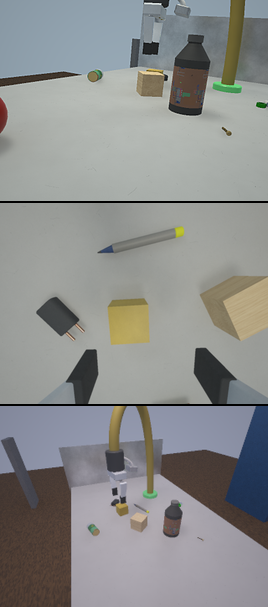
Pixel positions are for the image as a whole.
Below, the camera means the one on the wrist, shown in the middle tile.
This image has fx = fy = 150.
Which of the charger at 59,317 and the block at 238,305 is the camera farther from?
Answer:
charger
Which of the marker at 144,240 and the spot at pixel 74,358 is the camera farther from?
Answer:
spot at pixel 74,358
Which of the spot at pixel 119,209 and the spot at pixel 53,337 is the camera farther from?
Answer:
spot at pixel 53,337
How far into the scene is the spot at pixel 50,292, counting from the camera in metres? Digits only.
Answer:
0.208
camera to the spot at pixel 249,260 distance pls
Report lengths in metres. Digits only.
Answer:
0.208
